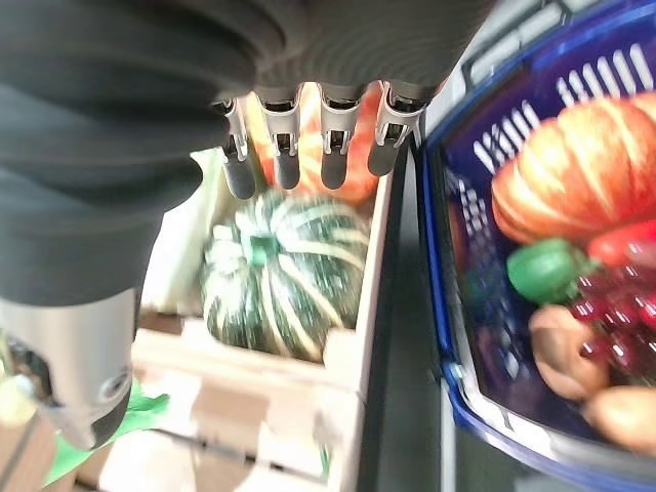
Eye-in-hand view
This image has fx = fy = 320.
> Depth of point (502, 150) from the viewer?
Roughly 48.1 cm
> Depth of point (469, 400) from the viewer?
Roughly 29.1 cm
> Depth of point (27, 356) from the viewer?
Roughly 6.6 cm
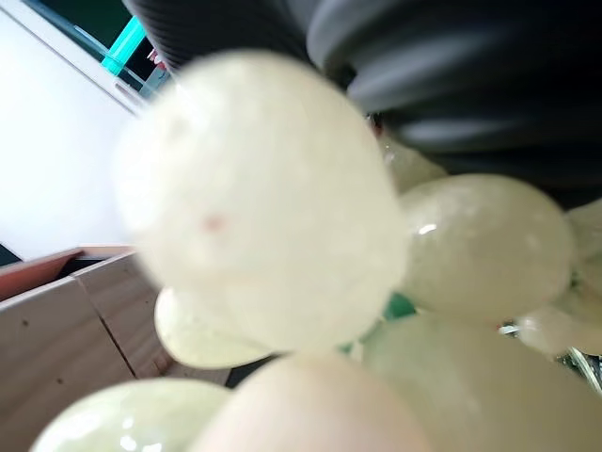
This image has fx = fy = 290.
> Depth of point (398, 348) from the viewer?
Roughly 6.2 cm
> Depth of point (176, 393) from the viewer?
Roughly 6.2 cm
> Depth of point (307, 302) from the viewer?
Roughly 6.1 cm
